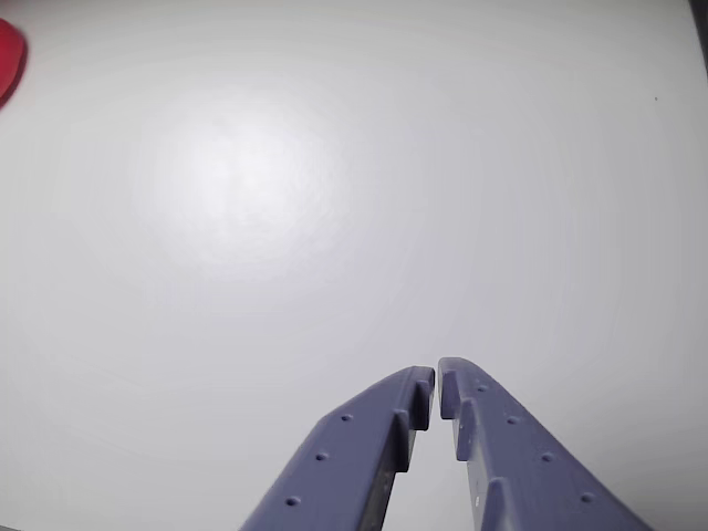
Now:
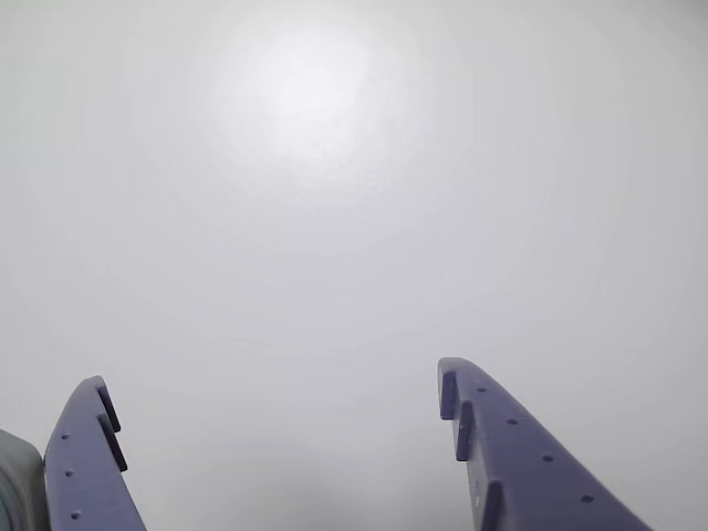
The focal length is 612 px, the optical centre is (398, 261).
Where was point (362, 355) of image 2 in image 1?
[280, 418]
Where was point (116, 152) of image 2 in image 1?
[54, 300]
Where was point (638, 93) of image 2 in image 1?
[462, 125]
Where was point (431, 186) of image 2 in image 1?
[297, 266]
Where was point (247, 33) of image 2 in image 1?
[125, 178]
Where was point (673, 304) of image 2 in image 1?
[544, 304]
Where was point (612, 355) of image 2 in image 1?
[497, 364]
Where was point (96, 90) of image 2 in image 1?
[26, 253]
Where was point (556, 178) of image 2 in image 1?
[402, 227]
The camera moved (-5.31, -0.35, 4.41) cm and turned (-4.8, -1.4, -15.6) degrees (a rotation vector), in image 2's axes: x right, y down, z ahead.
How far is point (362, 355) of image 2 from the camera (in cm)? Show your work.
Same point in image 1: (280, 418)
Lens distortion: too large to triangulate
Depth by eye ~ 25.9 cm
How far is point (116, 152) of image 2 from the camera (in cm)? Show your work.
Same point in image 1: (54, 300)
Lens distortion: too large to triangulate
Depth by eye ~ 25.7 cm
